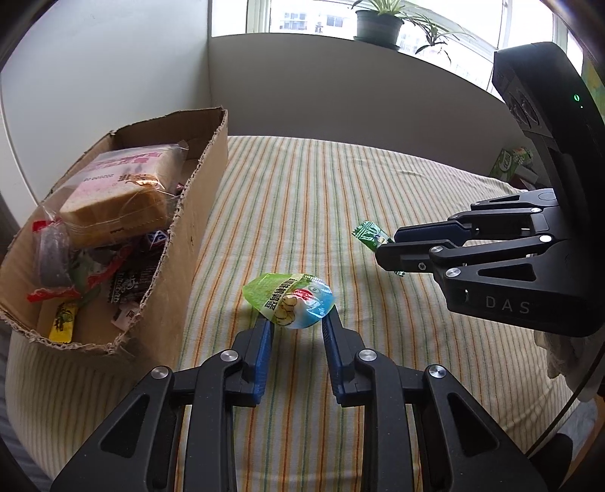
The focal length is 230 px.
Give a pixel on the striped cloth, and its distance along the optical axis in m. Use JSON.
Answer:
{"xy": [340, 189], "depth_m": 0.227}

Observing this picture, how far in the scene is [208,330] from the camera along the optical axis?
0.404ft

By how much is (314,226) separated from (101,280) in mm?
166

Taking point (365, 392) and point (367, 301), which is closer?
point (365, 392)

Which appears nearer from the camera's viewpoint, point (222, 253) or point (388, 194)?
point (222, 253)

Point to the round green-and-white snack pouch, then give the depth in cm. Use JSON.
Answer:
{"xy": [290, 300], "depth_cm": 10.3}

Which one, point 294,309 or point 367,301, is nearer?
point 294,309

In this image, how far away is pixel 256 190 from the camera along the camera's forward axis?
0.701ft

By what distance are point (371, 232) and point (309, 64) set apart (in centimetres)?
61.5

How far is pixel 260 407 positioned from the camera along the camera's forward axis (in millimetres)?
99

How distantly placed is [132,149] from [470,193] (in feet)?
1.344

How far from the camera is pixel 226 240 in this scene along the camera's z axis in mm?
171

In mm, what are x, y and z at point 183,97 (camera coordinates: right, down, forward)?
(-280, -375, 424)

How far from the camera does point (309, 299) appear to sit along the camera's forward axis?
107 millimetres

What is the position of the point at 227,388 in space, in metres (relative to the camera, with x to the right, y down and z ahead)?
(-0.024, 0.045, 0.065)

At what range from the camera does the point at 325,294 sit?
11.3 cm

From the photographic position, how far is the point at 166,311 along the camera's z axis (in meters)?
0.087

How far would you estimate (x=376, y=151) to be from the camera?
11.55 inches

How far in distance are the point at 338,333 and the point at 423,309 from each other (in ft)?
0.286
